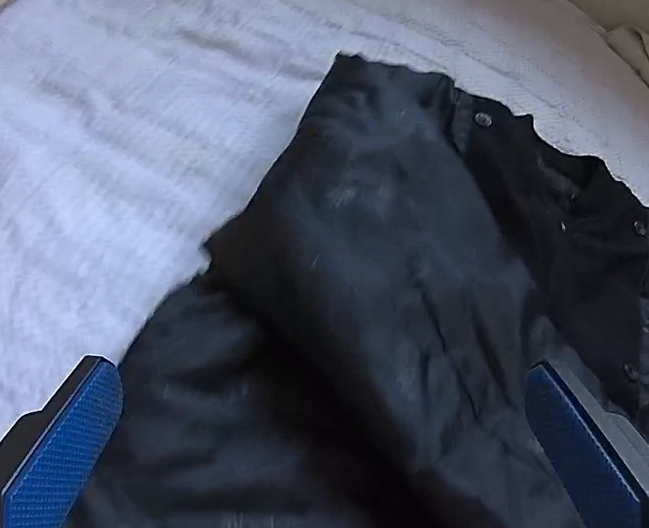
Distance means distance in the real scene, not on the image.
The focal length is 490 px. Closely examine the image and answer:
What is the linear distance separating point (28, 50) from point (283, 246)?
0.296 meters

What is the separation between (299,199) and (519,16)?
58.2 cm

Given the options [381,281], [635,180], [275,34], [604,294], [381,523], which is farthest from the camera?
[635,180]

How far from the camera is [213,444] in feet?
0.646

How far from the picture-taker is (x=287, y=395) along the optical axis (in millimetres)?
226

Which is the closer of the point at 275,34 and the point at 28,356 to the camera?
the point at 28,356

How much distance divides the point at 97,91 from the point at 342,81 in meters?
0.190

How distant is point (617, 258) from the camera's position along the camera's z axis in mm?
380

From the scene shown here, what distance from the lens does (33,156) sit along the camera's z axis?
0.921 feet

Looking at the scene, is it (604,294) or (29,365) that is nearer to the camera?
(29,365)

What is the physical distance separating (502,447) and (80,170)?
0.300 meters

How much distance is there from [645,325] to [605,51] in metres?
0.583

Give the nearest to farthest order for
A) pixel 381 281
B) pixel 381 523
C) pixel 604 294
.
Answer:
pixel 381 523 → pixel 381 281 → pixel 604 294

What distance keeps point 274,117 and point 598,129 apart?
410 mm

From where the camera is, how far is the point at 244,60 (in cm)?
39.5

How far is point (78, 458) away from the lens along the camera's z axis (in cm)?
8.8

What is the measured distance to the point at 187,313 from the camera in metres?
0.226

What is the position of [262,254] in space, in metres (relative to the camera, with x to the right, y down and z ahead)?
(-0.030, -0.004, 0.237)

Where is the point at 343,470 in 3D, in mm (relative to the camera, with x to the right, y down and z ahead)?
(9, 96, 214)

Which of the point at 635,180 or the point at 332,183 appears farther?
the point at 635,180

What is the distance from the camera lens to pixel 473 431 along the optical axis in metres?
0.226

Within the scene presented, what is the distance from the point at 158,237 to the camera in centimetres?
28.5

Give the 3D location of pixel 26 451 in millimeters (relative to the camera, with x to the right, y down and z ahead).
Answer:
(-54, 35, 73)
